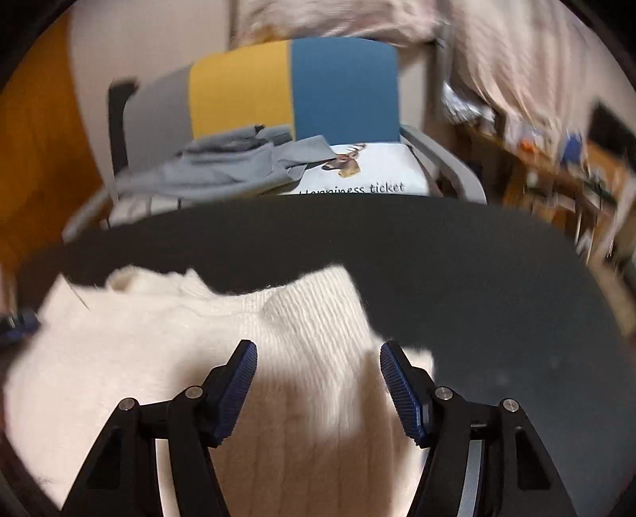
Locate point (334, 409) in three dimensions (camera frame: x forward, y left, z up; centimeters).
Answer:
(12.7, -1.0, -7.5)

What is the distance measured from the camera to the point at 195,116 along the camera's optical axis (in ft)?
2.171

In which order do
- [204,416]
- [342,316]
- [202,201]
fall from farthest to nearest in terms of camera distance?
[202,201] → [342,316] → [204,416]

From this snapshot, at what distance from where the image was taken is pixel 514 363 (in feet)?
0.537

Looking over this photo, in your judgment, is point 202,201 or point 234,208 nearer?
point 234,208

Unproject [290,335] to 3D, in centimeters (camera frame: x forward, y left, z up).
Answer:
(15.8, 1.7, -3.7)

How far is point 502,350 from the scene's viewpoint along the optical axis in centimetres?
17.6

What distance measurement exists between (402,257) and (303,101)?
2.308ft

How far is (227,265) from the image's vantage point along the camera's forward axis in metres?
0.268

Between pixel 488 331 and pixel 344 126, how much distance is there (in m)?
0.775

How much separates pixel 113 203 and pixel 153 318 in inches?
35.57

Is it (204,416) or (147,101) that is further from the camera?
(147,101)

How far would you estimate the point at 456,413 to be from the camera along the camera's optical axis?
0.204 ft

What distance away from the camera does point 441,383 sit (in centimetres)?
16.7

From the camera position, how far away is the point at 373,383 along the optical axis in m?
0.130

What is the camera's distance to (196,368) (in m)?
0.152

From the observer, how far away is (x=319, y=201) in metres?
0.349

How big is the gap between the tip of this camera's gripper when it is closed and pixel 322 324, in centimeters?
2.8

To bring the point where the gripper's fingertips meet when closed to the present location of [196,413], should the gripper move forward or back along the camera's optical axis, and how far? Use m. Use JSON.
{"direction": "back", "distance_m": 0.064}

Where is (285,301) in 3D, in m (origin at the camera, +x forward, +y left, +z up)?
(0.169, 0.022, -0.016)

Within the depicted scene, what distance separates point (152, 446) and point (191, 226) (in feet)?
1.091

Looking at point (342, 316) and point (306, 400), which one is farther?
point (342, 316)

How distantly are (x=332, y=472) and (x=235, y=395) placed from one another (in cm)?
7.6

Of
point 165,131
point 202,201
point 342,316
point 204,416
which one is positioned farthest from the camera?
point 165,131

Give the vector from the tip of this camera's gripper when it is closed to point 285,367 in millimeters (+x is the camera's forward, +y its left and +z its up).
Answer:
(18, 21, -20)

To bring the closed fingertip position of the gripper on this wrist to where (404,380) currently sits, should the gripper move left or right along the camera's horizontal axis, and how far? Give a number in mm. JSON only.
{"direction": "right", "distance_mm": 33}

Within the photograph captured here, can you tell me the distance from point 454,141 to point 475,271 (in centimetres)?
106.4
